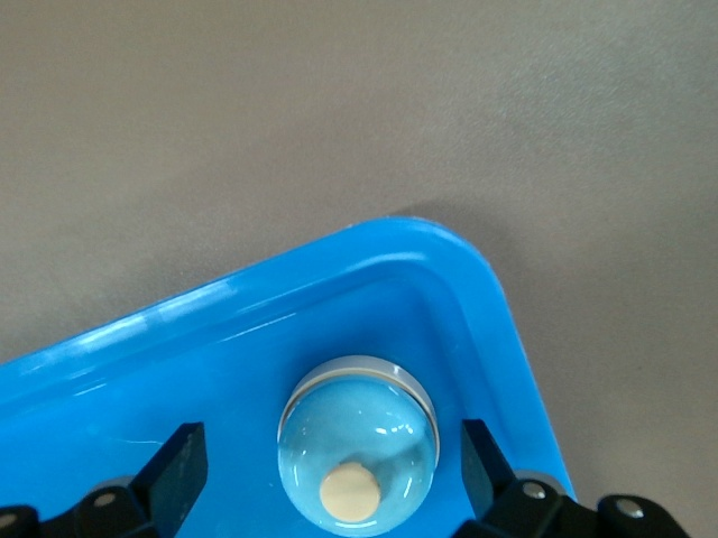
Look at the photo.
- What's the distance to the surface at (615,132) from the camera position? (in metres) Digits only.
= 0.159
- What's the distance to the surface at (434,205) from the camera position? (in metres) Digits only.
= 0.168
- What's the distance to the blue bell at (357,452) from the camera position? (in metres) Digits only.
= 0.145
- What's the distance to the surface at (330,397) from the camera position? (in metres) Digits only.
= 0.154
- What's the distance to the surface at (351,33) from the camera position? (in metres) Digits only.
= 0.162
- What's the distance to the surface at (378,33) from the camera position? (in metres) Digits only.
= 0.161
